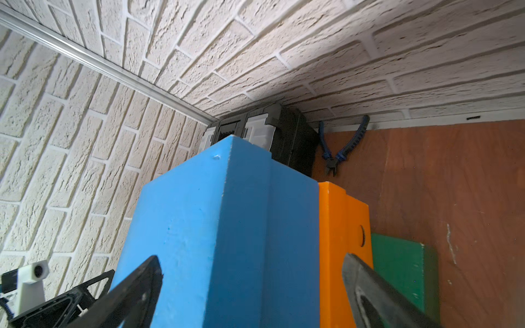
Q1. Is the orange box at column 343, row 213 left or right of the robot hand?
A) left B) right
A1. B

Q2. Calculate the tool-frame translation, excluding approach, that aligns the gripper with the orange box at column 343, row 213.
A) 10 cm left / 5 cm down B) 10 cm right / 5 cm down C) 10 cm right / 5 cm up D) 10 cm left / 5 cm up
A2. B

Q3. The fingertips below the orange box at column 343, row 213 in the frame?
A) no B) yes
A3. B

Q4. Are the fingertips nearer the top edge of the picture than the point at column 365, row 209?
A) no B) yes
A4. A

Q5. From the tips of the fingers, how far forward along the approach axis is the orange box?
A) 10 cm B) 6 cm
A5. A

